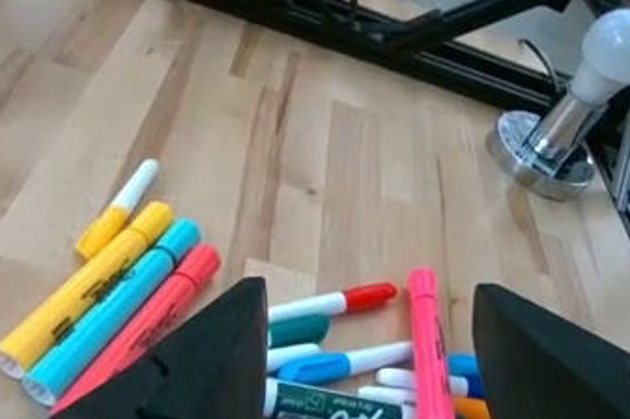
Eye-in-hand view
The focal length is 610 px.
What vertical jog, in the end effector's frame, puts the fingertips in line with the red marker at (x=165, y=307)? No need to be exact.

Down 9 cm.

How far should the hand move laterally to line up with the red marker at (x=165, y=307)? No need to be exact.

Left 9 cm.

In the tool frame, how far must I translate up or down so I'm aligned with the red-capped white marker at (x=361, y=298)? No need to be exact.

Down 12 cm.

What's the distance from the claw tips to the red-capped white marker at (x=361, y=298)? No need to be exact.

24 cm.

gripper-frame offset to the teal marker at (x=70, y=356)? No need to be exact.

Left 12 cm / down 10 cm / forward 12 cm.

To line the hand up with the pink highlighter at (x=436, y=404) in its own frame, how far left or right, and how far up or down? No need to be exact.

Right 4 cm / down 13 cm.

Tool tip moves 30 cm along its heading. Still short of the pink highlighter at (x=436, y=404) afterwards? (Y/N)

N.

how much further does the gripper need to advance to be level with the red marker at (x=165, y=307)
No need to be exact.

16 cm.

